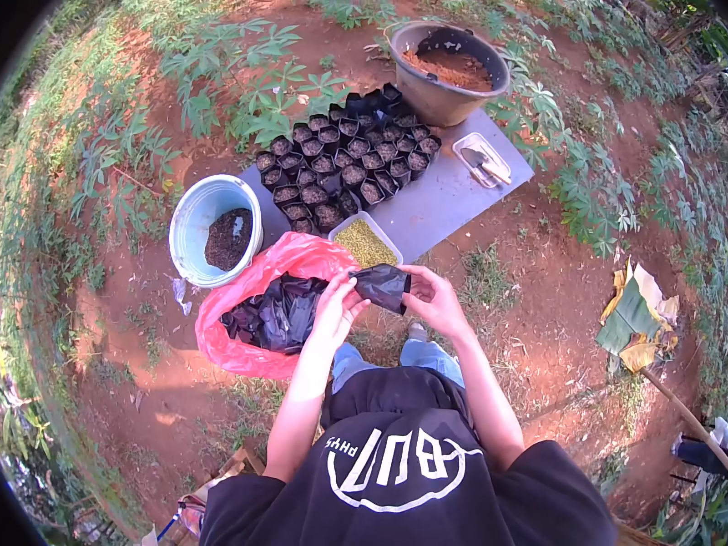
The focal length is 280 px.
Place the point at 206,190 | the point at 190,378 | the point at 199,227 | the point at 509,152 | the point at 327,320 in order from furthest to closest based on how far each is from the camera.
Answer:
1. the point at 190,378
2. the point at 509,152
3. the point at 199,227
4. the point at 206,190
5. the point at 327,320

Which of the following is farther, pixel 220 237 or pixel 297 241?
pixel 220 237

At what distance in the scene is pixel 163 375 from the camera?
4.673 ft

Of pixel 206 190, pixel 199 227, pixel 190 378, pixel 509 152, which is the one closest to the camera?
pixel 206 190

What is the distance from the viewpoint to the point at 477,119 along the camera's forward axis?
755mm

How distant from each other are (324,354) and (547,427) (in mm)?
1895

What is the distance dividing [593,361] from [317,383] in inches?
82.57

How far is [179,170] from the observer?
5.125 ft

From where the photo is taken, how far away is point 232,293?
573mm

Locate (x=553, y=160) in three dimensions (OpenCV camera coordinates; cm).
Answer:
(129.3, -80.0, 149.2)

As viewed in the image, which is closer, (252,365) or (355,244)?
(252,365)

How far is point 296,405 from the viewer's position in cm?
39.9

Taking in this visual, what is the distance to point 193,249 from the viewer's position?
0.628m

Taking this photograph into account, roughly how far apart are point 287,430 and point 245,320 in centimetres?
35.8

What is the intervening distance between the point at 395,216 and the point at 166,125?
2.469 m

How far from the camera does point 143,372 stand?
4.520 feet

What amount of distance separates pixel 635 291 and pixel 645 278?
9.19 inches

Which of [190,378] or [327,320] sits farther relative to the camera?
[190,378]

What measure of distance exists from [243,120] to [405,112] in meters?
0.914

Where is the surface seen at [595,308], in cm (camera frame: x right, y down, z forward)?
(166.1, 24.6, 149.3)

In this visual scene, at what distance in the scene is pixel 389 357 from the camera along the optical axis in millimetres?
1430

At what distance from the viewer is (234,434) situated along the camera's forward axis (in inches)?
53.13

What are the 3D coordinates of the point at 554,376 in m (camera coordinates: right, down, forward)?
(1.275, 0.698, 1.467)
